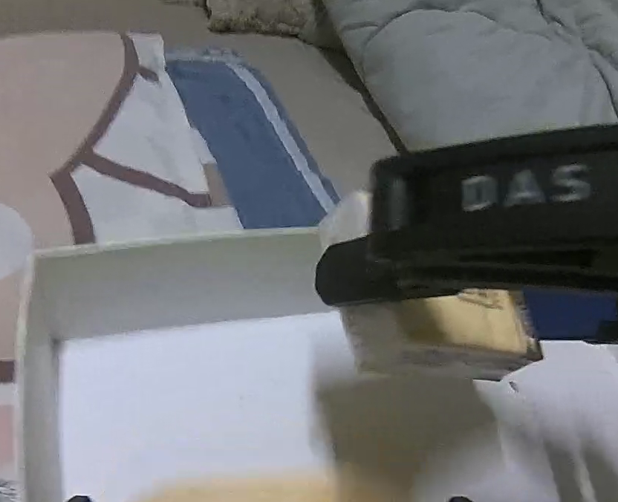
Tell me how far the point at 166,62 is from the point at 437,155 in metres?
0.400

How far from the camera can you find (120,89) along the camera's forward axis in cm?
37.0

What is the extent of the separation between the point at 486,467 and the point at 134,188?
0.749ft

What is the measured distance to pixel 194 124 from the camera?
36.2 centimetres

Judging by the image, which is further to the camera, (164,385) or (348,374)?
(348,374)

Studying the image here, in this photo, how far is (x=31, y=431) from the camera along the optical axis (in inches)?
5.96

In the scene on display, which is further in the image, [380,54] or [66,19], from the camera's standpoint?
[66,19]

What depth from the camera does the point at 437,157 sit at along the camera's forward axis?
3.61 inches

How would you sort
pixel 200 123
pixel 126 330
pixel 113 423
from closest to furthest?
pixel 113 423
pixel 126 330
pixel 200 123

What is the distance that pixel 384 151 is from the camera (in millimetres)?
460

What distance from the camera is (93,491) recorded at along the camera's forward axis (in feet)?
0.568

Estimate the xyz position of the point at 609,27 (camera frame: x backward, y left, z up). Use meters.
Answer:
(-0.446, -0.282, 0.229)

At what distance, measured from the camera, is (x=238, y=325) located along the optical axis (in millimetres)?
244

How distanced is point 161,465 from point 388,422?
9.6 centimetres

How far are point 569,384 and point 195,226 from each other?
0.216 m

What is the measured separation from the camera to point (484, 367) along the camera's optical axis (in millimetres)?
172

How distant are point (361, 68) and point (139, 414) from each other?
41.0 centimetres

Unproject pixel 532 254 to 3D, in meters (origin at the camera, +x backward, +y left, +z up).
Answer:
(-0.089, -0.037, 0.001)

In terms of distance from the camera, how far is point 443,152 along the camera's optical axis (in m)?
0.091

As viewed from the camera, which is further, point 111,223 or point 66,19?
point 66,19

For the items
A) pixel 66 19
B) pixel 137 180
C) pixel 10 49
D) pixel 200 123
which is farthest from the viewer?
pixel 66 19

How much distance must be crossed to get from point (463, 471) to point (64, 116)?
1.042 ft

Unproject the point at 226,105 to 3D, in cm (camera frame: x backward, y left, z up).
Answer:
(-39.7, 5.8, 10.8)
